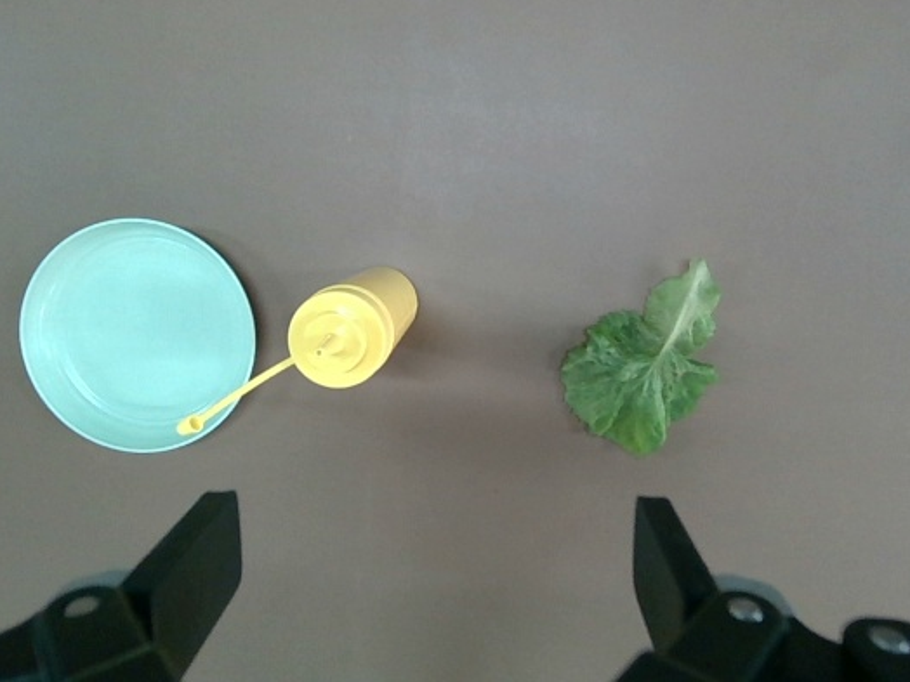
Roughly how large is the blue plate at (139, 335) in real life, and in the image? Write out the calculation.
Real span ≈ 19.5 cm
Edges: (19, 335), (254, 335)
Span in the image = 254 - 19 = 235 px
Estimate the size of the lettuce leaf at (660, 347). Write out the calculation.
Real span ≈ 16.1 cm
Edges: (589, 427), (716, 287)
Span in the image = √((716 - 589)² + (427 - 287)²) = 189 px
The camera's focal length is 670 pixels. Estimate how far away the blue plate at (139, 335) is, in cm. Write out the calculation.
Distance from the camera = focal length × real span / span in the image = 670 × 19.5 / 235 = 55.6 cm
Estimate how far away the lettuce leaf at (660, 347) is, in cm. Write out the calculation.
Distance from the camera = focal length × real span / span in the image = 670 × 16.1 / 189 = 57.1 cm
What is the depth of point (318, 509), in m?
0.596
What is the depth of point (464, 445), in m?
0.589
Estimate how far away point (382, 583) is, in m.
0.601
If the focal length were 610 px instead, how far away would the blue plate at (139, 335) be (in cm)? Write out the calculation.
Distance from the camera = focal length × real span / span in the image = 610 × 19.5 / 235 = 50.6 cm
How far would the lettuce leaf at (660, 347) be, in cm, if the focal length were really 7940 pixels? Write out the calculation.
Distance from the camera = focal length × real span / span in the image = 7940 × 16.1 / 189 = 676.4 cm
